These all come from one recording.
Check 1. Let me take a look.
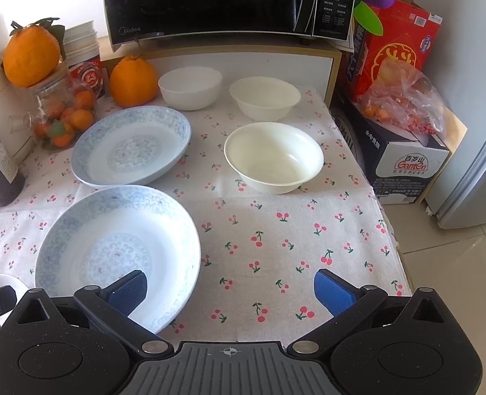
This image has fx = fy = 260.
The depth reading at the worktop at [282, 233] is two hundred seventy-three millimetres.
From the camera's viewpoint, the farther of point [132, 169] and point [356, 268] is point [132, 169].
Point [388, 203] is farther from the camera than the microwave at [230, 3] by three hundred sixty-nine millimetres.
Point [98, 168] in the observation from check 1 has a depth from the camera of three hundred twenty-one millimetres.
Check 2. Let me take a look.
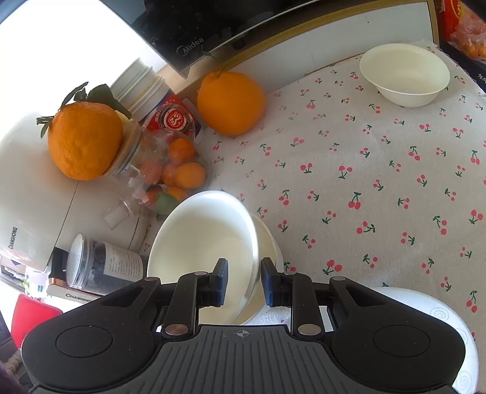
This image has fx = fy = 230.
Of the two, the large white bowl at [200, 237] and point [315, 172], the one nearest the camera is the large white bowl at [200, 237].
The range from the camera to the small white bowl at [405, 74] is two hundred six millimetres.
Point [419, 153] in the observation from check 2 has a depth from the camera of one hundred seventy-five millimetres.
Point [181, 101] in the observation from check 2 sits three hundred twenty-nine millimetres from the camera.
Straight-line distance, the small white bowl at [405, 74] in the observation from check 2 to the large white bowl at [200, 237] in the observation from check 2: three hundred twenty-eight millimetres.
